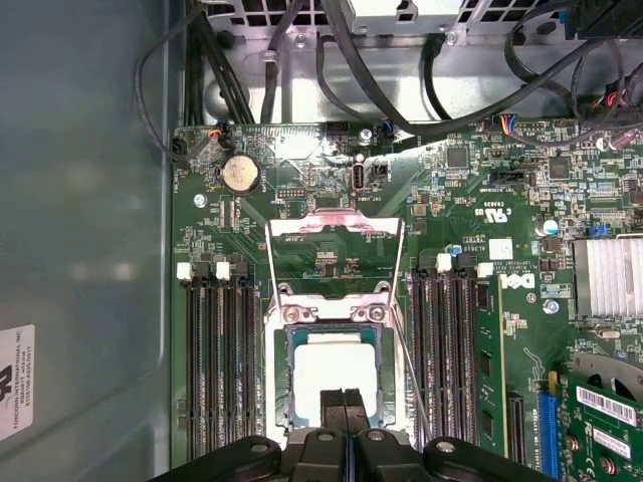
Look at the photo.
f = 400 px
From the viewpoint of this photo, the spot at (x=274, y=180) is 22.7 cm away.
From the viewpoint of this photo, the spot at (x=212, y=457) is 9.5 cm away.
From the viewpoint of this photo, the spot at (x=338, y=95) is 24.3 cm away.
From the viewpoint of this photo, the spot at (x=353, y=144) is 22.8 cm away.
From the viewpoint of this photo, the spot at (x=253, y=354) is 21.6 cm away.
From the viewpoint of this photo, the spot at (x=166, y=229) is 22.0 cm away.
